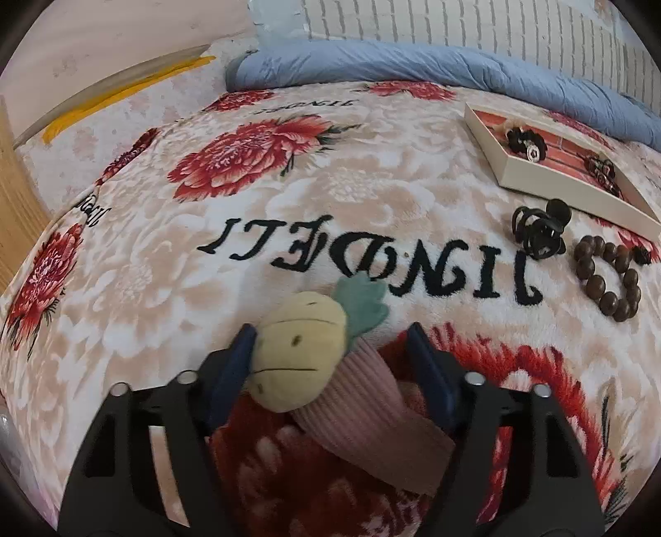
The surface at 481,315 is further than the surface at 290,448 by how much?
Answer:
0.037 m.
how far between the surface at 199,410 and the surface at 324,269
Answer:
0.119 m.
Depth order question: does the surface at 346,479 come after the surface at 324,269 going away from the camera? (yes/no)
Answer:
No.
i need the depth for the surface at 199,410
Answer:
0.060 m.
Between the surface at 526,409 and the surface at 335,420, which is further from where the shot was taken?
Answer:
The surface at 335,420.
